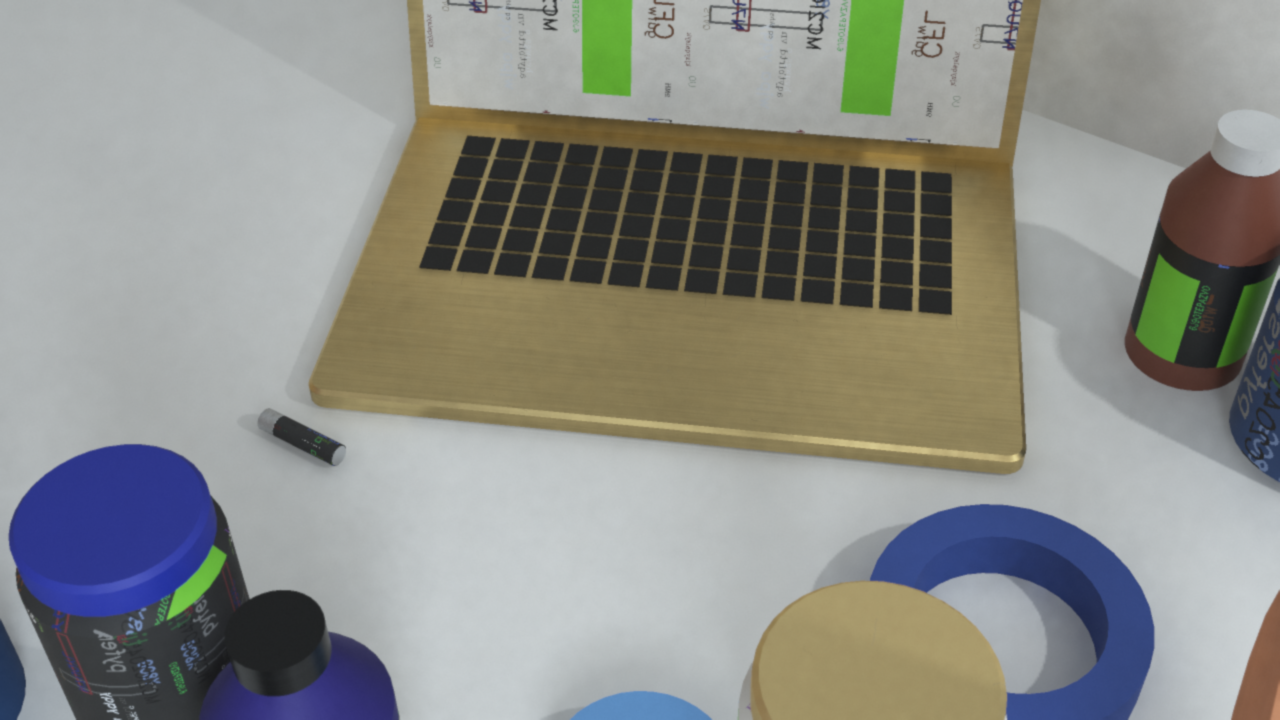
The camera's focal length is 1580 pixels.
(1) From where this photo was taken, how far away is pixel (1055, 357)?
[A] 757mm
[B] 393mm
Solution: [A]
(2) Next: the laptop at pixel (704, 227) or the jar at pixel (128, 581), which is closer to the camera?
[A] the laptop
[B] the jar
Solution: [B]
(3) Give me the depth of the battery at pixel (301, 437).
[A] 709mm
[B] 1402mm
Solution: [A]
